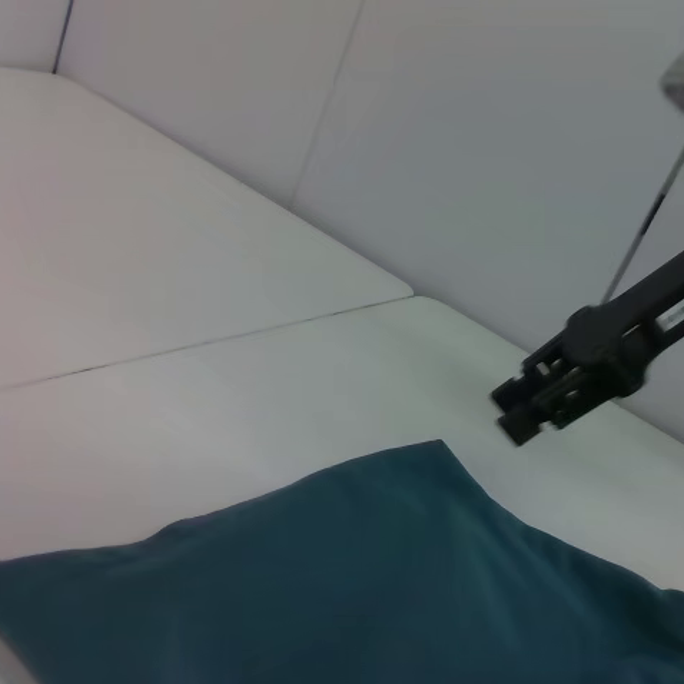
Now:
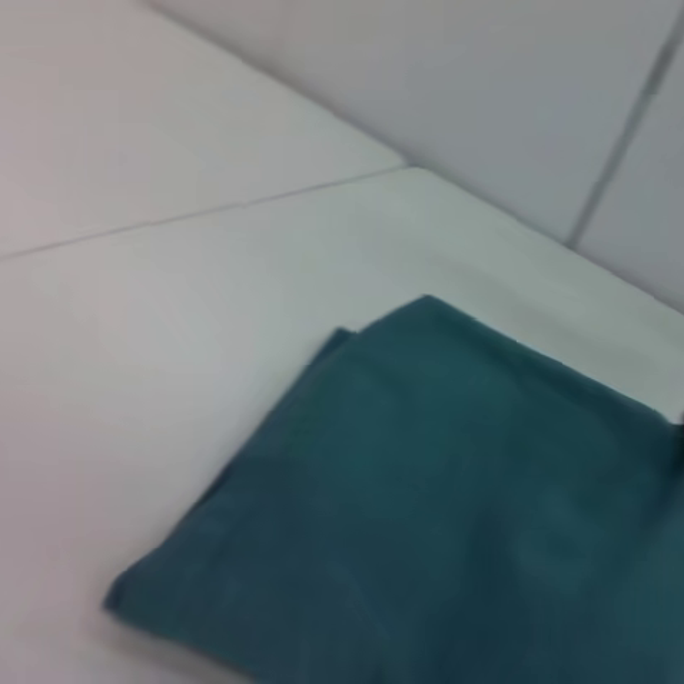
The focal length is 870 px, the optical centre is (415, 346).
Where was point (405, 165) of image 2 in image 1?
[411, 294]
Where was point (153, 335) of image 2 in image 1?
[164, 457]
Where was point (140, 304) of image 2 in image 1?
[154, 427]
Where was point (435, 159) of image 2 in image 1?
[437, 288]
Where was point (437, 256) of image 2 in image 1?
[437, 381]
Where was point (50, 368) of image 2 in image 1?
[67, 489]
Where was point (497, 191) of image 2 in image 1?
[495, 318]
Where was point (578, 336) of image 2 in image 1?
[574, 460]
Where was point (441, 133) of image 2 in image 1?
[443, 265]
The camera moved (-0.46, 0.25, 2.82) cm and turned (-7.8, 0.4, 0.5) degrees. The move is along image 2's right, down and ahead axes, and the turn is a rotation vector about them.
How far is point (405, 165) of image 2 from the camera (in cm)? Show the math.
Match in image 1: (411, 294)
Lens distortion: small
Without the rotation = (411, 294) rotated by (7.8, -0.4, -0.5) degrees = (404, 173)
Parallax in y = 173 - 165 = 8 px, too small to triangulate
Depth ~ 85.9 cm
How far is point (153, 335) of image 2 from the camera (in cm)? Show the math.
Match in image 1: (164, 457)
Lens distortion: small
Without the rotation = (164, 457) rotated by (7.8, -0.4, -0.5) degrees = (160, 340)
Parallax in x = 160 - 153 = 7 px, too small to triangulate
Depth ~ 46.1 cm
